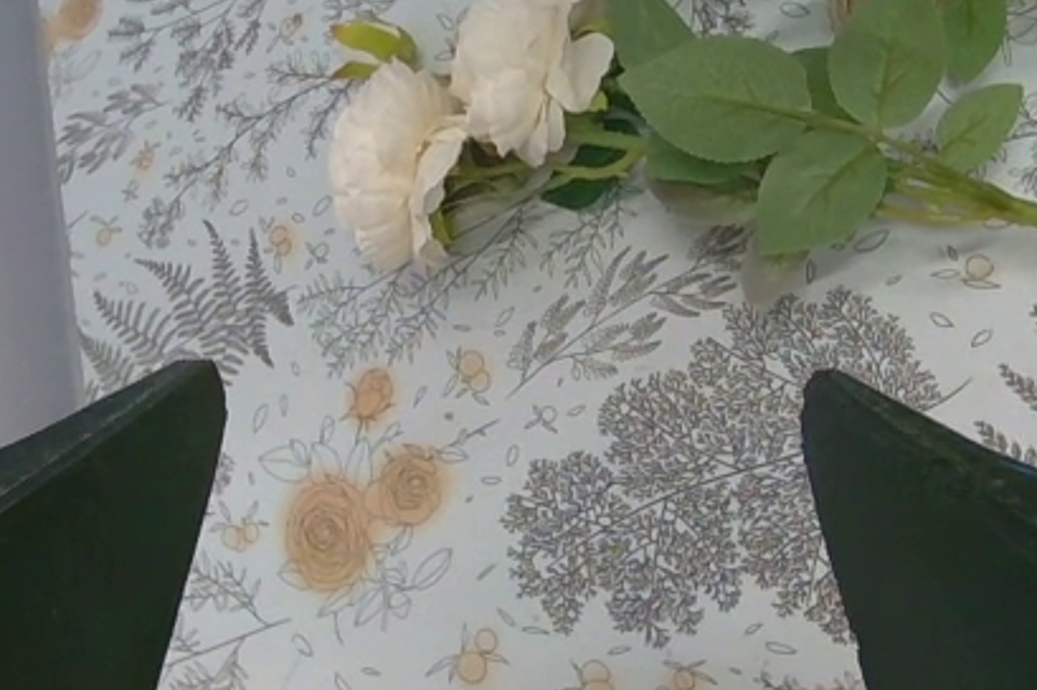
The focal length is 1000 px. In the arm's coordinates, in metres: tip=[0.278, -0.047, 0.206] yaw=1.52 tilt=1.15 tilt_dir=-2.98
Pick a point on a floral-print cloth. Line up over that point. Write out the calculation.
Floral-print cloth: at (513, 503)
Going straight down, the gripper lands at: (764, 449)
Offset right in the image ≈ -0.090 m
Offset up in the image ≈ -0.018 m
Image right, in the arm's axes = (cos(yaw), sin(yaw)) = (cos(1.52), sin(1.52)) = (0.051, 0.999)
Image up, in the arm's axes = (-sin(yaw), cos(yaw)) = (-0.999, 0.051)
Move = offset right × image right + offset up × image up = -0.090 × (0.051, 0.999) + (-0.018) × (-0.999, 0.051) = (0.013, -0.091) m
Goal = tip + move = (0.278, -0.047) + (0.013, -0.091) = (0.291, -0.138) m
Length of the move = √(0.013² + (-0.091)²) = 0.092 m
Already lined up (within 0.02 m)? 0.092 ≥ 0.02, so no
